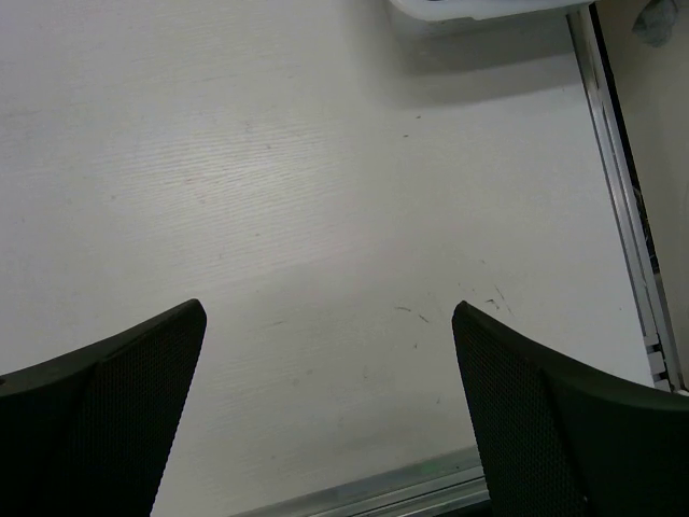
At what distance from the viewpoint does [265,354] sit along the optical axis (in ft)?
1.232

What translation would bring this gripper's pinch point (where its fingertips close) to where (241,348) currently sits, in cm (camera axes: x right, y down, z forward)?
(-8.5, 5.7, 22.4)

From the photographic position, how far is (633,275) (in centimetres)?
42.1

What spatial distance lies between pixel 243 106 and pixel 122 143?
0.112 m

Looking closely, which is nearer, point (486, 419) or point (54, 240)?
point (486, 419)

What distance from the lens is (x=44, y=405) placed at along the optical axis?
0.235 ft

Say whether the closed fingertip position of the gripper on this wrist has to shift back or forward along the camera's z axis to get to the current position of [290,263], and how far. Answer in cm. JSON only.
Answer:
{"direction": "forward", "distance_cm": 23.1}

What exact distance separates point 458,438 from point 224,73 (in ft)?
1.308

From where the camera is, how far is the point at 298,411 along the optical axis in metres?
0.377

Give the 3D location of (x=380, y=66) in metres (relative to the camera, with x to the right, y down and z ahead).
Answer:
(0.034, -0.187, 0.395)

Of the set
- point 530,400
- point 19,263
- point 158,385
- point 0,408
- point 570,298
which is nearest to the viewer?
point 0,408

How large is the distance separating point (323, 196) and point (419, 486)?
28.1 cm

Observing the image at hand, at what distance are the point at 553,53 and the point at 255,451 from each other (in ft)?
1.557

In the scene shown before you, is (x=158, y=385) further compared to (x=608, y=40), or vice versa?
(x=608, y=40)

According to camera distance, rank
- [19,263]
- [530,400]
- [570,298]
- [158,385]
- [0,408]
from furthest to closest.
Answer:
[570,298] > [19,263] > [158,385] > [530,400] > [0,408]

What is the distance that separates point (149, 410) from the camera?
11.0cm

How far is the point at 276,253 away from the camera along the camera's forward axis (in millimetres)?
379

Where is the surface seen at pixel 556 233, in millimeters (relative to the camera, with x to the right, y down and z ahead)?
(206, -31, 409)

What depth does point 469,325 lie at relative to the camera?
0.133 m

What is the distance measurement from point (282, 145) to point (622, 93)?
35.8 cm

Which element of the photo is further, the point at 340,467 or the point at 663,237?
the point at 663,237

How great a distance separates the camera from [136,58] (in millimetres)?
371

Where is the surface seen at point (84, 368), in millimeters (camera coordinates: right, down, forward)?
(-54, 22, 87)

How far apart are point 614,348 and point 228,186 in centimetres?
40.2

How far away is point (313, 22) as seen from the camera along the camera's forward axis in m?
0.390

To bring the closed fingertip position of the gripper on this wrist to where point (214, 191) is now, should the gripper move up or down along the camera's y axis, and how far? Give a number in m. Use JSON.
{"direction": "up", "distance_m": 0.082}

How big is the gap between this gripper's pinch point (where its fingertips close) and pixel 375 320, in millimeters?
242
